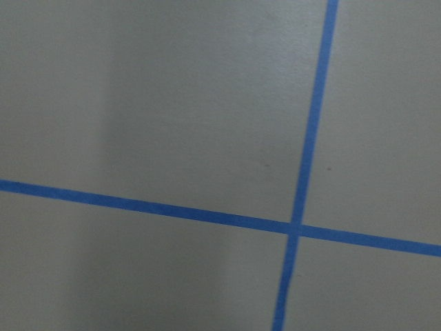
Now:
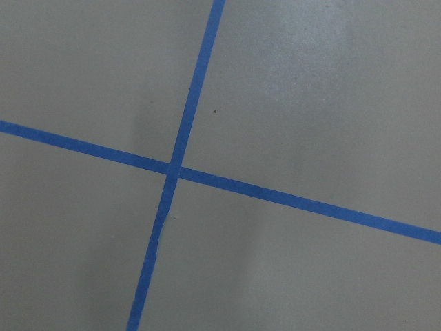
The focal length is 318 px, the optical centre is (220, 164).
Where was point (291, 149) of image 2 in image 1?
[349, 191]
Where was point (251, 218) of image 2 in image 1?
[315, 261]
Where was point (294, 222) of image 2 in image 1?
[357, 262]
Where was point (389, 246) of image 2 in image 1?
out of view
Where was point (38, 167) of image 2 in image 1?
[100, 223]
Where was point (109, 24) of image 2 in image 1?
[165, 77]
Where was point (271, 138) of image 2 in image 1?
[330, 182]
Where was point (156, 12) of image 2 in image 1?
[211, 64]
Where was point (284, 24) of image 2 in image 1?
[335, 72]
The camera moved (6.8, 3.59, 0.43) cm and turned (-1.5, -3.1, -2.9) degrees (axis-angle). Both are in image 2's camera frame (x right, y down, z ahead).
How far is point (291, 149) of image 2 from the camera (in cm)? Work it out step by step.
Same point in image 1: (349, 191)
Lens distortion: small
Corrected for the turn = (349, 191) rotated by (1.5, 3.1, 2.9) degrees = (368, 190)
Parallax in x = 368 - 291 = 77 px
Pixels from centre = 368 - 220 = 148 px
Depth = (focal length * move right - pixels from centre * move ahead) / parallax = (318 * 6.8 - 148 * 0.43) / 77 = (2162.4 - 63.64) / 77 = 2098.76 / 77 = 27.3 cm
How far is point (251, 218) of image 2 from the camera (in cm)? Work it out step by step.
Same point in image 1: (315, 261)
Lens distortion: small
Corrected for the turn = (315, 261) rotated by (1.5, 3.1, 2.9) degrees = (328, 259)
Parallax in x = 328 - 251 = 77 px
Pixels from centre = 328 - 220 = 108 px
Depth = (focal length * move right - pixels from centre * move ahead) / parallax = (318 * 6.8 - 108 * 0.43) / 77 = (2162.4 - 46.44) / 77 = 2115.96 / 77 = 27.5 cm
